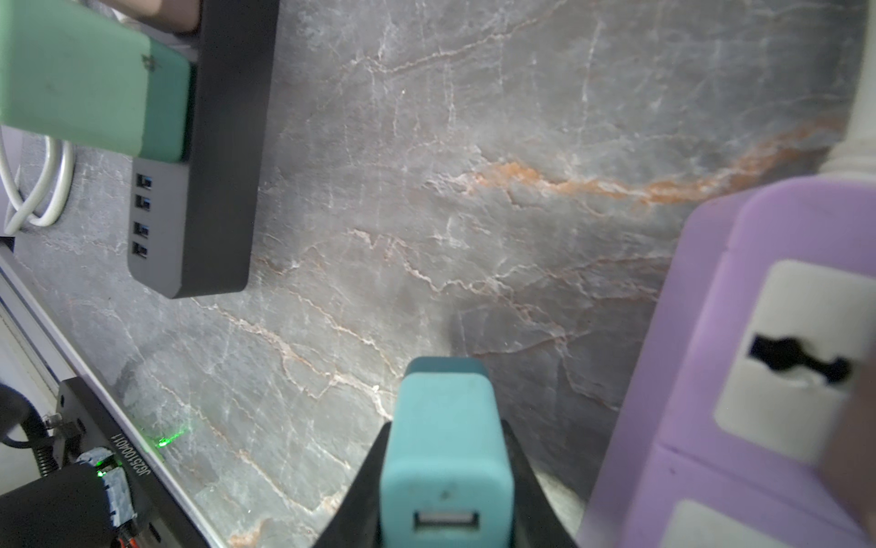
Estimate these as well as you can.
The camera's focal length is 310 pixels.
Query: Reading this image like a line of English text, which would you reach first, the purple power strip or the teal plug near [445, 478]?
Result: the teal plug
Query: If the teal plug were exchanged with the purple power strip, would the teal plug have to travel leftward in the camera's view?
Result: no
